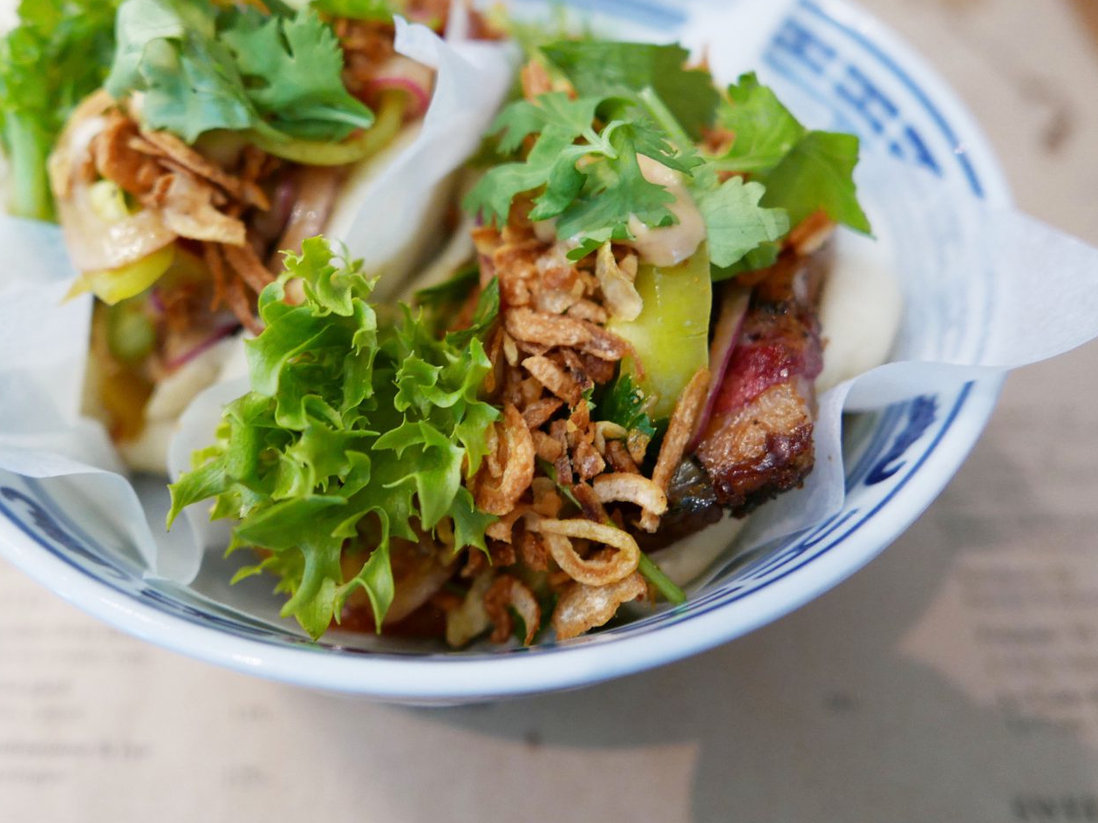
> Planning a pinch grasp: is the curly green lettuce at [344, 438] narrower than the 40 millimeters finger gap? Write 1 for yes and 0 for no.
0
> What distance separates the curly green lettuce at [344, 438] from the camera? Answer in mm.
156
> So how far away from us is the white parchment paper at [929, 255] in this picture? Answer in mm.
198
